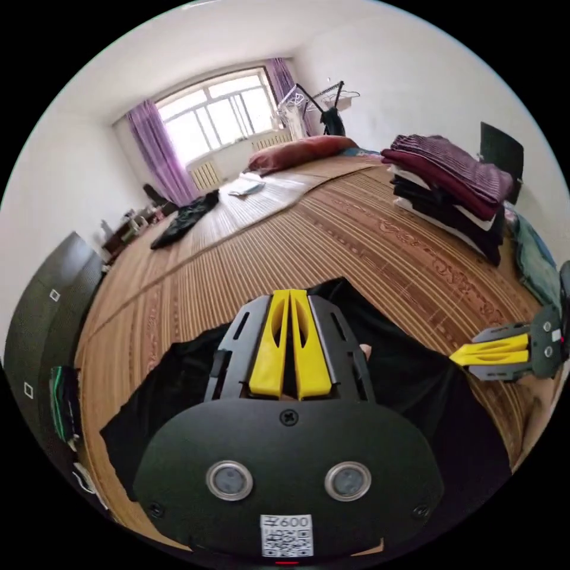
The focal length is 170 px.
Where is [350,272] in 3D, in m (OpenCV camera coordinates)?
(0.150, -0.047, 0.392)

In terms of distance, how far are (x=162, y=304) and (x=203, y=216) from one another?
2.401ft

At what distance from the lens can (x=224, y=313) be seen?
1.380ft

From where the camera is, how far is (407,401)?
0.200 meters

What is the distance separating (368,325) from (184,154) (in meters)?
5.442

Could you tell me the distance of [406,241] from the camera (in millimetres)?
380

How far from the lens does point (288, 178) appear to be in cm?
87.3

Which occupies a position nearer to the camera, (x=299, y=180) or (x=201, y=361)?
(x=201, y=361)

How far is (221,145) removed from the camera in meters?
3.225

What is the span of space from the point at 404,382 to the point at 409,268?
255mm

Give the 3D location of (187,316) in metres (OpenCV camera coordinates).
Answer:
(-0.299, 0.075, 0.446)

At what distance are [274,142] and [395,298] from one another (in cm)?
511.3

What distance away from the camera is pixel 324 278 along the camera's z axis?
406 millimetres

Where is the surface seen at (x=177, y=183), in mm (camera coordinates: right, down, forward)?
(-2866, -2784, 3234)

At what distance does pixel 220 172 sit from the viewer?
3.654 meters

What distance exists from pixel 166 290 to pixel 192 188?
449.7 cm

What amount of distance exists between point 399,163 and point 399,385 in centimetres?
54.4

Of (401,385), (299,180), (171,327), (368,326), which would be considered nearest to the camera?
(401,385)

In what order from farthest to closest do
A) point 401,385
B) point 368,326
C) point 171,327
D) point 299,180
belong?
1. point 299,180
2. point 171,327
3. point 368,326
4. point 401,385

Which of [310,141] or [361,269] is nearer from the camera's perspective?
[361,269]

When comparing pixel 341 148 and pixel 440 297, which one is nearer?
pixel 440 297

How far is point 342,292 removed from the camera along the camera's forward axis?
36.3cm

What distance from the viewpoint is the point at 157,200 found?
3250mm
